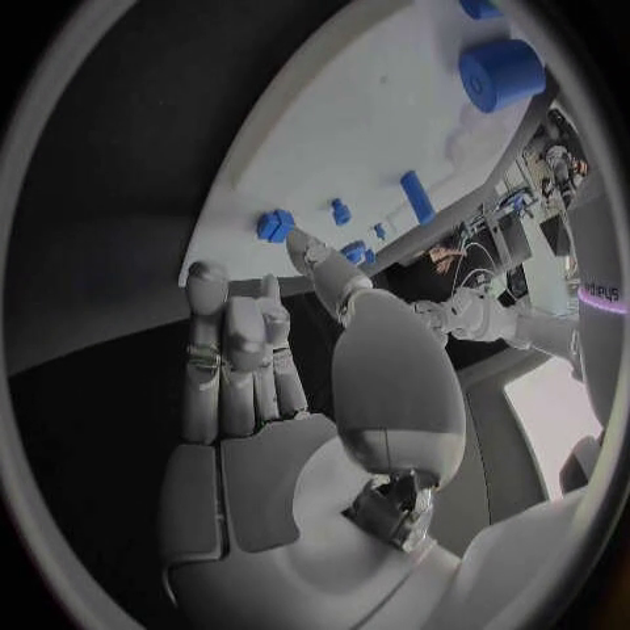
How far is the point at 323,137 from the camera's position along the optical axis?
0.067 m

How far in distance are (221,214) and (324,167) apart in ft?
0.226

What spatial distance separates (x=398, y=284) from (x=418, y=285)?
1.105 feet

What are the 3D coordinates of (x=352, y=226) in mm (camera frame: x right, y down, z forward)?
(54, -90, 212)

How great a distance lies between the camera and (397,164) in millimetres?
105

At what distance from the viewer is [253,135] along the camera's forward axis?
0.198 feet

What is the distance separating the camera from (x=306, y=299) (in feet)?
3.372

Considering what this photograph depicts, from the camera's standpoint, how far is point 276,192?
0.091 metres

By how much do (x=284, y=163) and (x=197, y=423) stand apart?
107 millimetres

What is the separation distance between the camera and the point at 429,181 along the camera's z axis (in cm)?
16.9

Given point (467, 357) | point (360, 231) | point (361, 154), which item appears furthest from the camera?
point (467, 357)

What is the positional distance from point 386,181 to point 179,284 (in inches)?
8.06

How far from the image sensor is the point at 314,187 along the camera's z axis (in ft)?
0.330

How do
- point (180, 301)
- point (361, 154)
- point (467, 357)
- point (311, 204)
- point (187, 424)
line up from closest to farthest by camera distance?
point (187, 424) < point (361, 154) < point (311, 204) < point (180, 301) < point (467, 357)

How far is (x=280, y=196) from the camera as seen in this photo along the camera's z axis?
0.095m

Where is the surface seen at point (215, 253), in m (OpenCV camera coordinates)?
(-0.081, -0.041, 0.136)

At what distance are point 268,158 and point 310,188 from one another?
3.8 cm

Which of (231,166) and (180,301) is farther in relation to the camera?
(180,301)

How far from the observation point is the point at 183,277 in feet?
0.453

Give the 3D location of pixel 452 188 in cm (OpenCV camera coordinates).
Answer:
(22.2, -15.8, 19.7)

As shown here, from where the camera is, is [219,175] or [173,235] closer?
[219,175]

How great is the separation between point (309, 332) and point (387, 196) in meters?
0.814

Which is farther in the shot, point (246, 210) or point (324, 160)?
point (246, 210)
